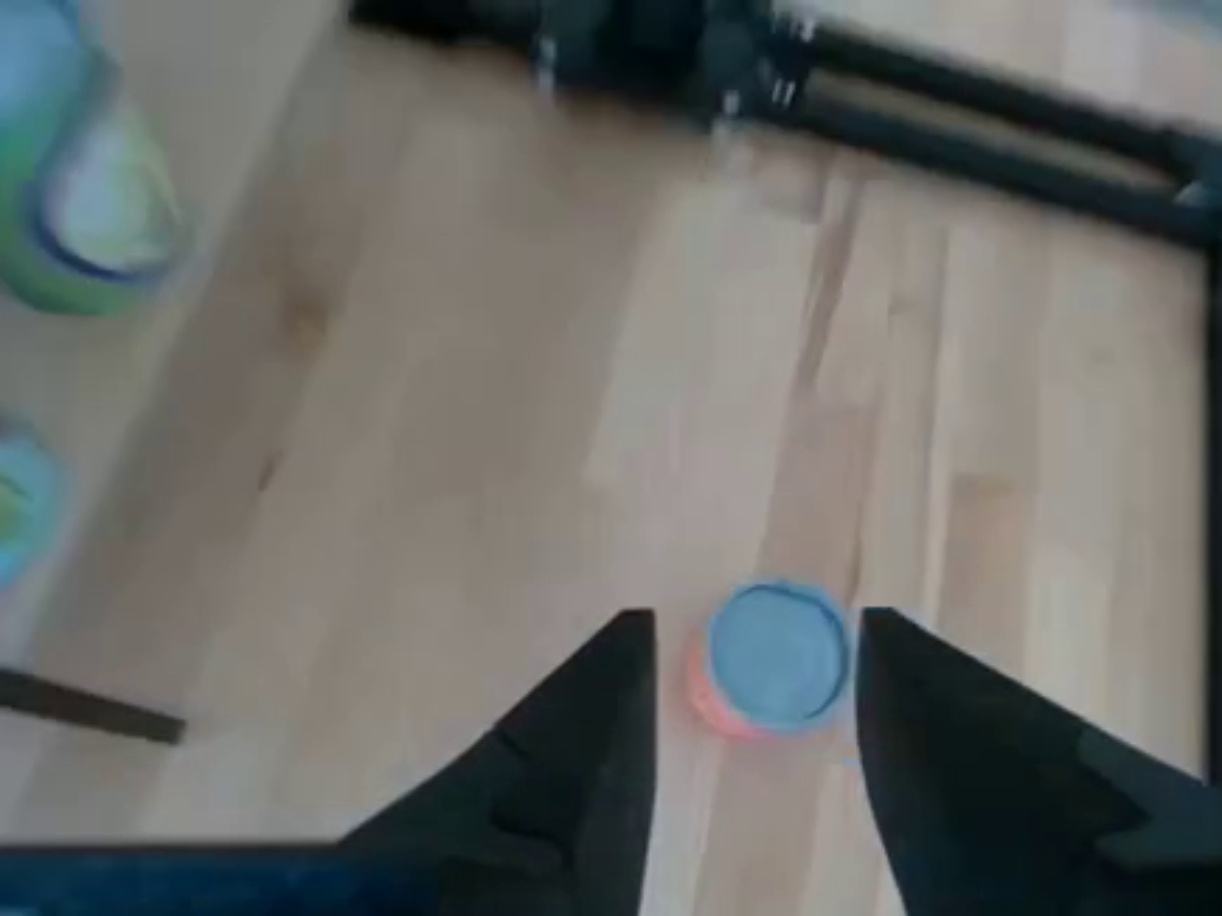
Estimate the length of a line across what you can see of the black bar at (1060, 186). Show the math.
Actual size ~ 27.1 cm
Edges: (790, 106), (1213, 232)
Size in the image = sqrt((1213 - 790)**2 + (232 - 106)**2) = 441 px
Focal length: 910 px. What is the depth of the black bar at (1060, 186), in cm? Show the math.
Distance from the camera = focal length * actual size / size in the image = 910 * 27.1 / 441 = 55.9 cm
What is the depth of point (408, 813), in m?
0.061
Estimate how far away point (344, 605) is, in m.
0.416
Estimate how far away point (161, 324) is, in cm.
29.3
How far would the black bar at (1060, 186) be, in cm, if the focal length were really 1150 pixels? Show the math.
Distance from the camera = focal length * actual size / size in the image = 1150 * 27.1 / 441 = 70.7 cm
